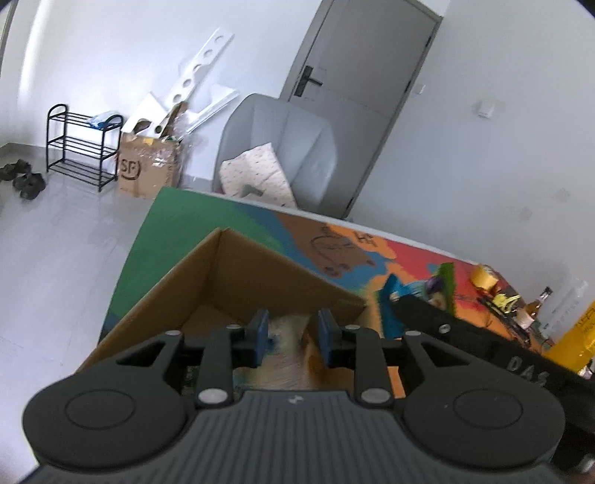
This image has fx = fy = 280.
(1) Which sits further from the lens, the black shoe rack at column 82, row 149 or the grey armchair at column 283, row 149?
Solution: I'd go with the black shoe rack.
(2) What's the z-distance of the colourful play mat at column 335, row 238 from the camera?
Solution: Roughly 54.7 centimeters.
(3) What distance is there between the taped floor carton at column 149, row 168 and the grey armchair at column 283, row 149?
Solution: It's about 95.6 centimeters.
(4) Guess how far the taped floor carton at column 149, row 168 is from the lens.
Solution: Estimated at 150.1 centimeters.
